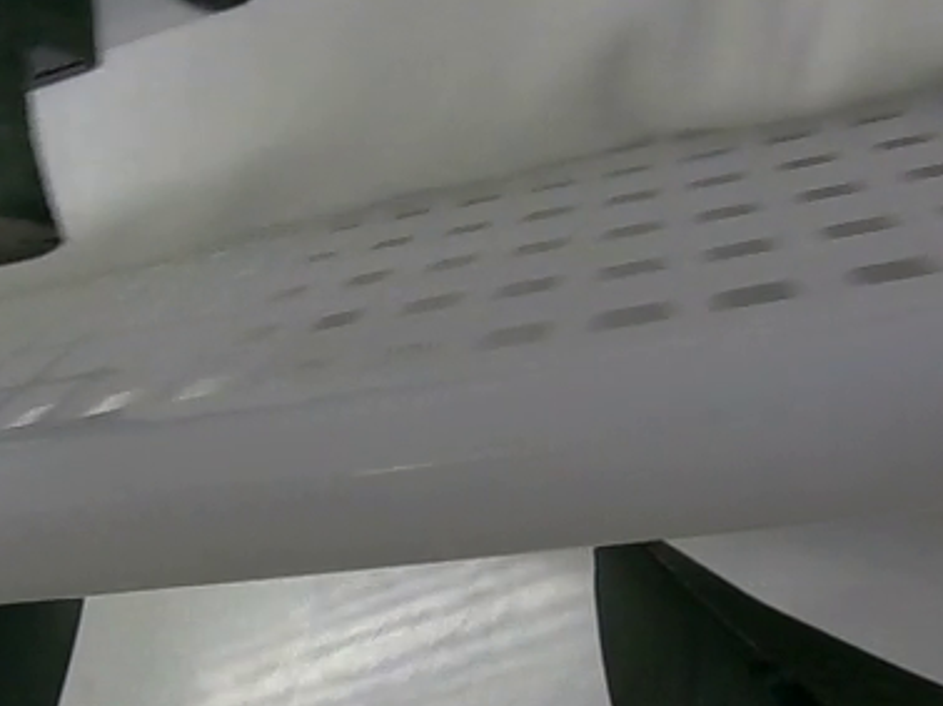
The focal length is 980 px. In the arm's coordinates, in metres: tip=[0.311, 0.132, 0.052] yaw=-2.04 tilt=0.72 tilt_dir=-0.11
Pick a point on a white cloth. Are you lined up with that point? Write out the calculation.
White cloth: pixel (507, 1)
Going straight down, the gripper lands at: (412, 471)
Error right in the image ≈ 0.017 m
Error up in the image ≈ 0.084 m
Image right, in the arm's axes = (cos(yaw), sin(yaw)) = (cos(-2.04), sin(-2.04)) = (-0.452, -0.892)
Image up, in the arm's axes = (-sin(yaw), cos(yaw)) = (0.892, -0.452)
Move = error right × image right + error up × image up = 0.017 × (-0.452, -0.892) + 0.084 × (0.892, -0.452) = (0.067, -0.053) m
Target = tip + move = (0.311, 0.132) + (0.067, -0.053) = (0.378, 0.079) m
Distance to move = √(0.067² + (-0.053)²) = 0.085 m
Lined up (within 0.02 m)? 0.085 ≥ 0.02, so no
